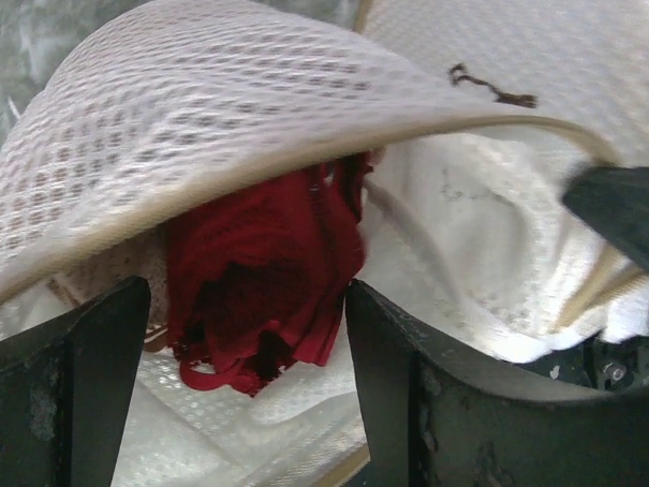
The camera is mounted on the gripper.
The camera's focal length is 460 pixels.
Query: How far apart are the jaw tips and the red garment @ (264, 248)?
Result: Roughly 0.025 m.
